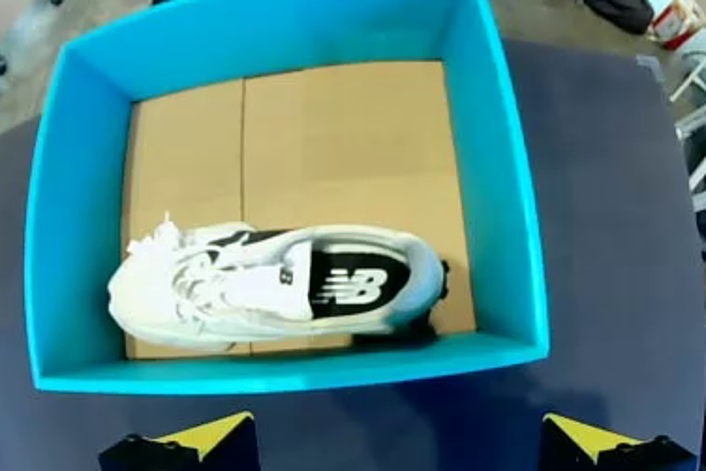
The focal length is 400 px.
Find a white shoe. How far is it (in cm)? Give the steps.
Location: (280, 284)
Edges: (276, 340), (278, 231)
Span in the image = √((278 − 276)² + (340 − 231)²) = 109 px
Physical span ≈ 7.4 cm
Distance from the camera = focal length × physical span ÷ span in the image = 400 × 7.4 ÷ 109 = 27.2 cm
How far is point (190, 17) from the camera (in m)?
0.24
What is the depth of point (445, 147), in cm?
37.2
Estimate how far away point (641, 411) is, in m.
0.38
